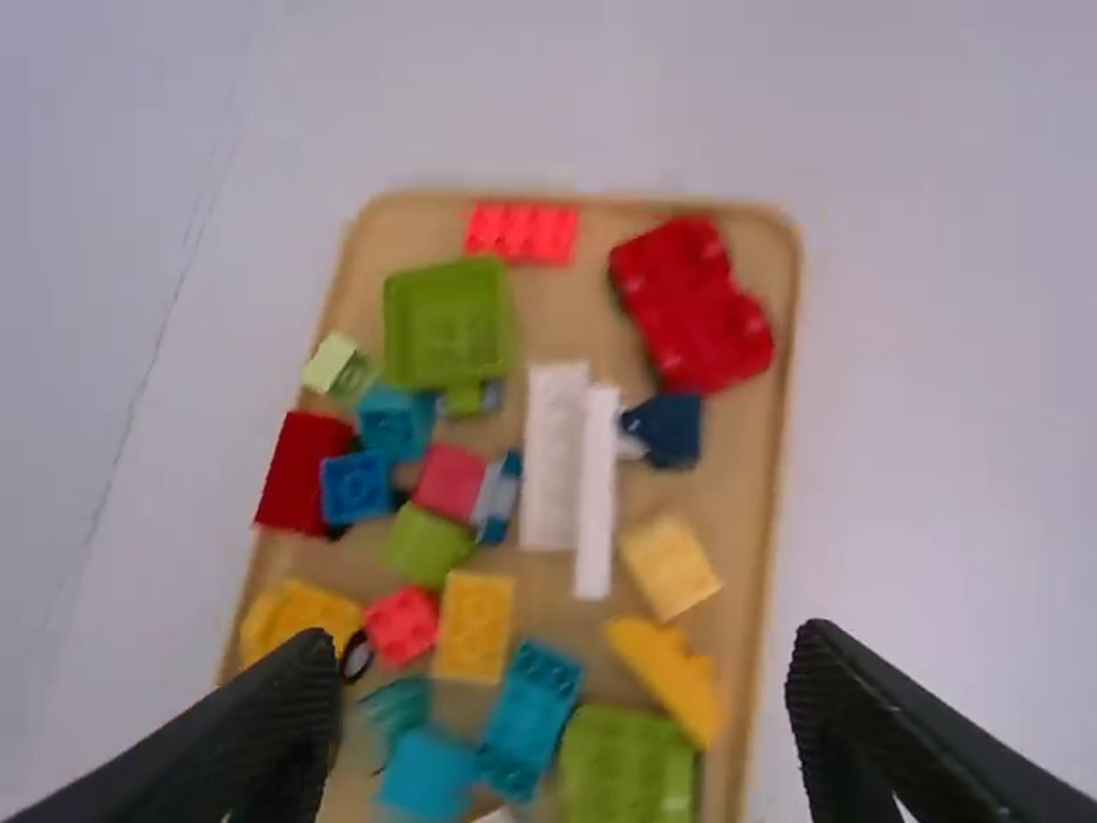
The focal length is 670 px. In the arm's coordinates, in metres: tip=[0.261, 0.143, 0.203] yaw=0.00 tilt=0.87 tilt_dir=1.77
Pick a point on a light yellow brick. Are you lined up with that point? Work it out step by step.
Light yellow brick: pixel (669, 568)
Going straight down, the gripper lands at: (681, 683)
Gap right in the image ≈ -0.003 m
Gap up in the image ≈ 0.050 m
Image right, in the arm's axes = (cos(yaw), sin(yaw)) = (cos(0.00), sin(0.00)) = (1.000, 0.000)
Image up, in the arm's axes = (-sin(yaw), cos(yaw)) = (0.000, 1.000)
Move = gap right × image right + gap up × image up = -0.003 × (1.000, 0.000) + 0.050 × (0.000, 1.000) = (-0.003, 0.050) m
Goal = tip + move = (0.261, 0.143) + (-0.003, 0.050) = (0.258, 0.193) m
Length of the move = √((-0.003)² + 0.050²) = 0.050 m
Lined up (within 0.02 m)? 0.050 ≥ 0.02, so no
